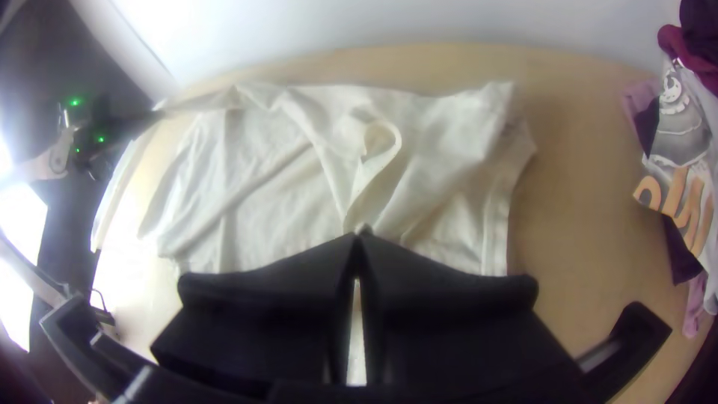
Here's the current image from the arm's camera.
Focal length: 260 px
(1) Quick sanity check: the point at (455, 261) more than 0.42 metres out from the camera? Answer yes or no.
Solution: no
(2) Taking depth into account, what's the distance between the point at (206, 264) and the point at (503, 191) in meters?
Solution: about 0.340 metres
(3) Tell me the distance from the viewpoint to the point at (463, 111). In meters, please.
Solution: about 0.230 metres
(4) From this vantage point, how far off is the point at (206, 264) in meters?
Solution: about 0.265 metres
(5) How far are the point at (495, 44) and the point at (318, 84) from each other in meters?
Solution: about 0.273 metres
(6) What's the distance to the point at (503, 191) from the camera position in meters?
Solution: about 0.200 metres
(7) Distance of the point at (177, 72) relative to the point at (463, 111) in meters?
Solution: about 1.129 metres
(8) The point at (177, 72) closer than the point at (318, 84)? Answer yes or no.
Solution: no
